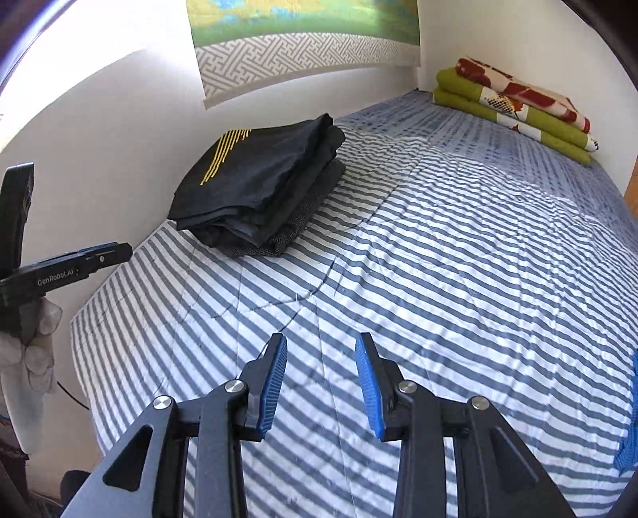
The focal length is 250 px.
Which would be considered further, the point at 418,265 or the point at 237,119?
the point at 237,119

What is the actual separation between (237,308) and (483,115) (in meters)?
1.310

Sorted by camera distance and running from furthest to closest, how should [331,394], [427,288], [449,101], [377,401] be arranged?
[449,101] > [427,288] > [331,394] > [377,401]

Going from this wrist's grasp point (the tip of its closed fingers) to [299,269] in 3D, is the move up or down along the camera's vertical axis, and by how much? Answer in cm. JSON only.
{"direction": "up", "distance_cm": 4.7}

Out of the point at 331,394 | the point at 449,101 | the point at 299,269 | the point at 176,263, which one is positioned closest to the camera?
the point at 331,394

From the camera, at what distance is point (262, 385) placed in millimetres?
78

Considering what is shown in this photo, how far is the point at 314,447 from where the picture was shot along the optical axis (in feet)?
0.628

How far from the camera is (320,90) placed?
2.141ft

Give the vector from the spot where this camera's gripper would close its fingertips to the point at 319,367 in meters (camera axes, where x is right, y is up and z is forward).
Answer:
(0.001, -0.058, 0.114)

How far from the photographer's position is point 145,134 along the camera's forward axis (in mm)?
357

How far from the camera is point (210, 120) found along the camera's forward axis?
0.445 meters

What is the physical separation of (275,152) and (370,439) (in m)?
0.426

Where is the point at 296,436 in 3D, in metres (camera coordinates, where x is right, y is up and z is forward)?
(-0.021, -0.154, 0.200)

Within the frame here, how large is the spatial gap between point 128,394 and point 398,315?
379 mm

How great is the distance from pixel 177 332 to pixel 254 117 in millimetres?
560

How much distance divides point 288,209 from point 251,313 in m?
0.149

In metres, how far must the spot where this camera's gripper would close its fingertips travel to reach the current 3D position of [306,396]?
0.128

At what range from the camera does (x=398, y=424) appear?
6.2cm

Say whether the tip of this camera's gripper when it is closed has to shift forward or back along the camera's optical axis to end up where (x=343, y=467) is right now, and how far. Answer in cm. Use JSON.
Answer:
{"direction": "forward", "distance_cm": 4.5}

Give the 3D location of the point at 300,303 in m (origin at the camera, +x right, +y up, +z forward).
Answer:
(-0.021, -0.032, 0.298)

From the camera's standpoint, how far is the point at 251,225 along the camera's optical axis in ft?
0.990

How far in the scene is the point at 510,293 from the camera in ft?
0.828

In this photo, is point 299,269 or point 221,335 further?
point 299,269

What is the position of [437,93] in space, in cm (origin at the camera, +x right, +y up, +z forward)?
(62.0, 95.6, 88.8)

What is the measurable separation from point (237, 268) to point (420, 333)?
26.6cm

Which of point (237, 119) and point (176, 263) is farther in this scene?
point (237, 119)

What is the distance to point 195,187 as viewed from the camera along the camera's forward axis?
354 mm
